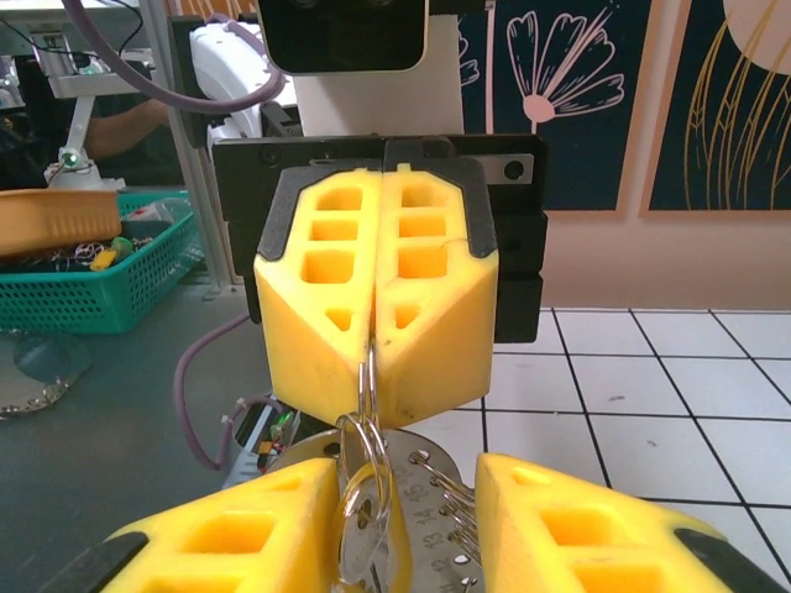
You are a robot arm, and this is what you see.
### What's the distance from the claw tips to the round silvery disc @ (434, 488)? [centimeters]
0.9 cm

